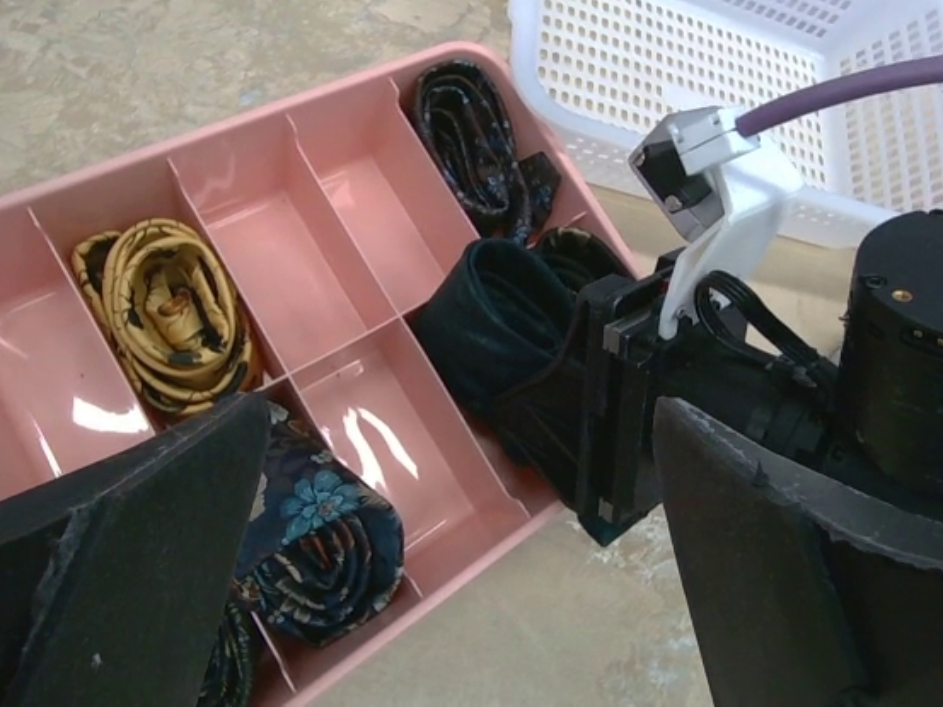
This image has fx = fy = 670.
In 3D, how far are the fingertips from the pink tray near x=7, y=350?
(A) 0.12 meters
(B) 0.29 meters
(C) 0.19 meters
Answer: B
